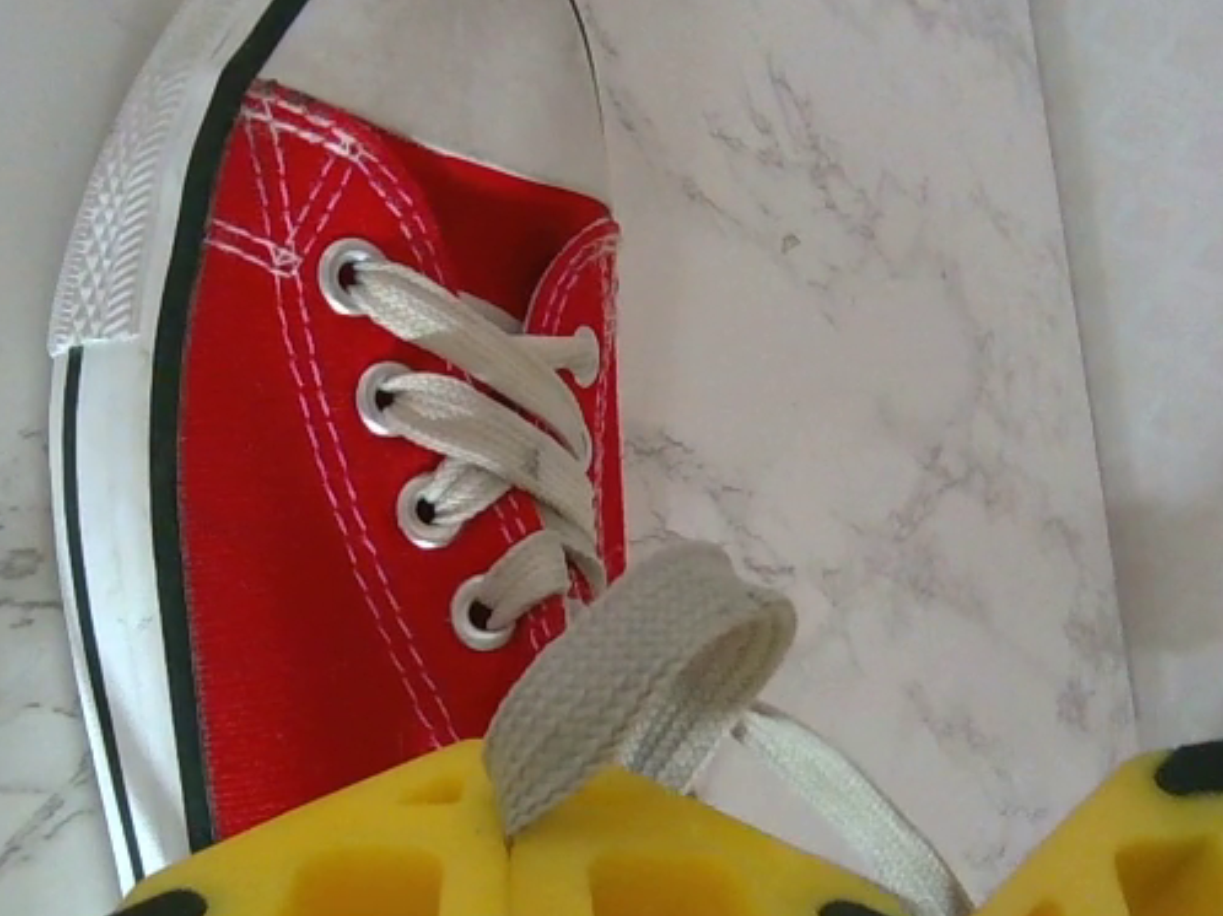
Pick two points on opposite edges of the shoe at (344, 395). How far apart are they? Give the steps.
Physical size ~ 8.6 cm
Opposite edges: (53, 403), (615, 389)
Size in pixels = sqrt((615 - 53)**2 + (403 - 389)**2) = 562 px
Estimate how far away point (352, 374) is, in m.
0.126
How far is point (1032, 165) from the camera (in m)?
0.576
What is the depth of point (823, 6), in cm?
35.6
